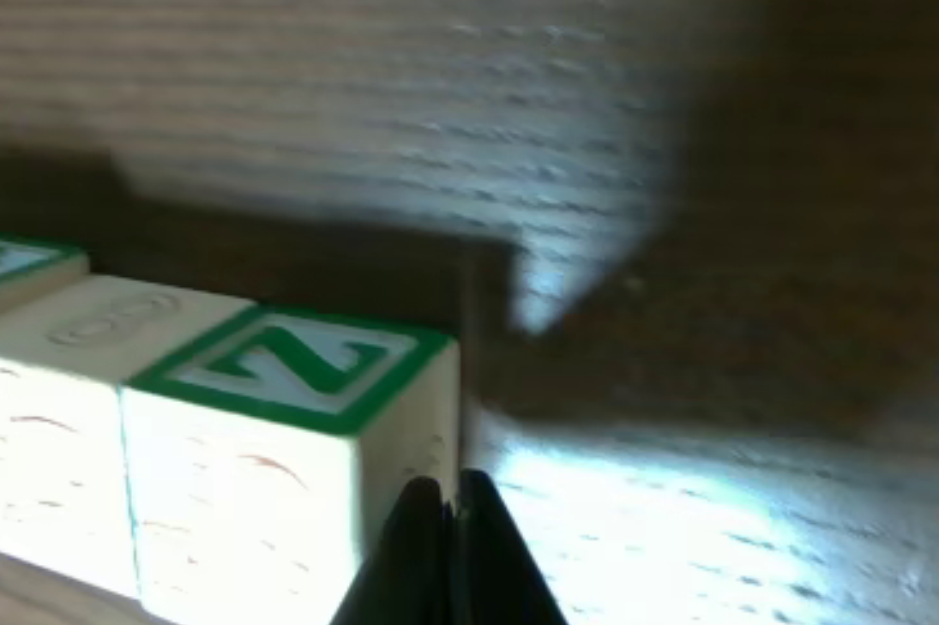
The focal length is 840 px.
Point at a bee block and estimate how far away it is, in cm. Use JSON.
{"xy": [42, 361], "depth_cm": 9.8}
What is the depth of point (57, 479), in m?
0.099
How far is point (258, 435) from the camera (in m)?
0.086
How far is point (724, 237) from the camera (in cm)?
9.2
